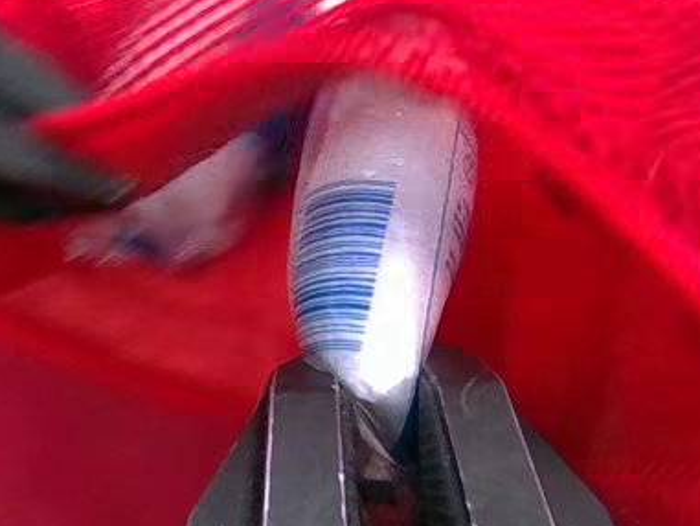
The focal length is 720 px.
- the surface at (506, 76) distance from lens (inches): 3.6
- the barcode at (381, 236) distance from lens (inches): 3.3
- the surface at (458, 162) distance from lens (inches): 3.6
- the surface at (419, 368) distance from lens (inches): 3.2
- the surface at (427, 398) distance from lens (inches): 3.1
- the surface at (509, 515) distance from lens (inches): 2.4
